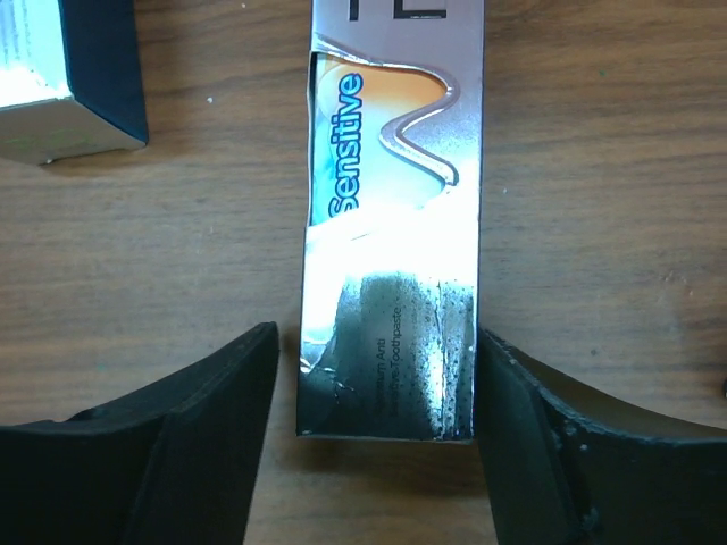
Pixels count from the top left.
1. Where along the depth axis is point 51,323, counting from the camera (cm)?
16.7 cm
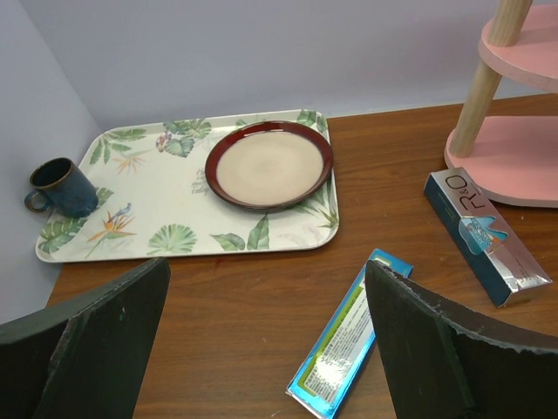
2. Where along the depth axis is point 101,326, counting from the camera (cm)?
9.2 cm
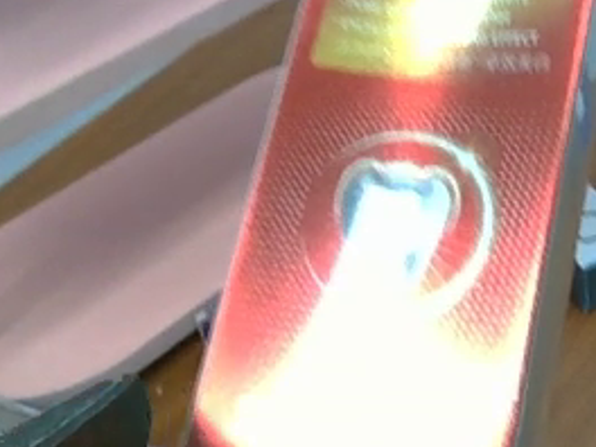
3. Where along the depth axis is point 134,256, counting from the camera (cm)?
58.8 cm
